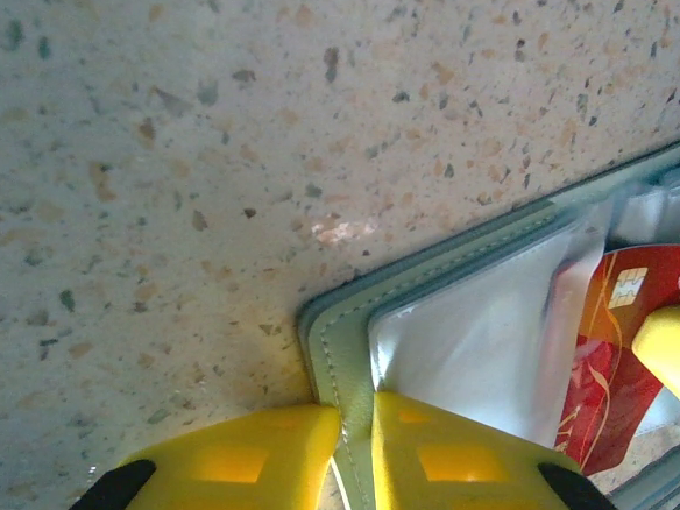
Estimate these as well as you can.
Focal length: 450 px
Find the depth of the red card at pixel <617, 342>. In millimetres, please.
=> 118
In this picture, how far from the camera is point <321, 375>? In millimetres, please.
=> 80
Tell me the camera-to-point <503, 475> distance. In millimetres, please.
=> 61
